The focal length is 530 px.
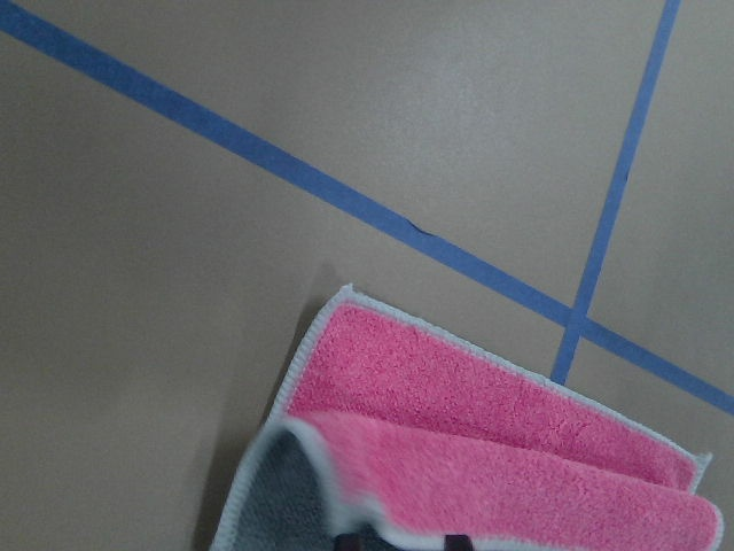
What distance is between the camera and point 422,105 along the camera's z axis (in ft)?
0.762

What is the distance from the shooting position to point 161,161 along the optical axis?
0.190m

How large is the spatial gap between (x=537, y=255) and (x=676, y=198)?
0.336 ft

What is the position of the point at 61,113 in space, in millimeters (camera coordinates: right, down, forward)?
(-103, -55, 178)

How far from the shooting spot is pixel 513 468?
21.7cm

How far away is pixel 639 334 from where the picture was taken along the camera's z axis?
0.925ft

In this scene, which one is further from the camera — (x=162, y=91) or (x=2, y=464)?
(x=162, y=91)

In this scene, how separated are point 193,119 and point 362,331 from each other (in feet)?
0.340

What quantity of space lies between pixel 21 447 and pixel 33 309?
4.5 centimetres

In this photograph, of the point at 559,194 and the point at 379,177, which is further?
the point at 559,194

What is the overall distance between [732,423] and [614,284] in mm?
125

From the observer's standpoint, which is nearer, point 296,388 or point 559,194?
point 296,388

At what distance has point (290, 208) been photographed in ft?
0.685

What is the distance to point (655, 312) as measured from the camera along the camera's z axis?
287 millimetres

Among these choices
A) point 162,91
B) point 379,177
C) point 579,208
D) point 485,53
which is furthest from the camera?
point 579,208

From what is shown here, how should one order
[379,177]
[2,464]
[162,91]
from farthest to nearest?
[379,177], [162,91], [2,464]

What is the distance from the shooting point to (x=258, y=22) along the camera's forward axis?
8.06 inches

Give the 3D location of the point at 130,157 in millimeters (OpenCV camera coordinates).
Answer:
(-83, -42, 186)

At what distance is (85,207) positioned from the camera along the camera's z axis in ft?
0.593

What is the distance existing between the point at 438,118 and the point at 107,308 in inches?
6.09

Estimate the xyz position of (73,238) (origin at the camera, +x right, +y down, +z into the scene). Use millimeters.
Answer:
(-99, -13, 179)

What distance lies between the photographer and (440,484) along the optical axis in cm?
19.6

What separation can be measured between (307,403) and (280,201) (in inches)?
3.13
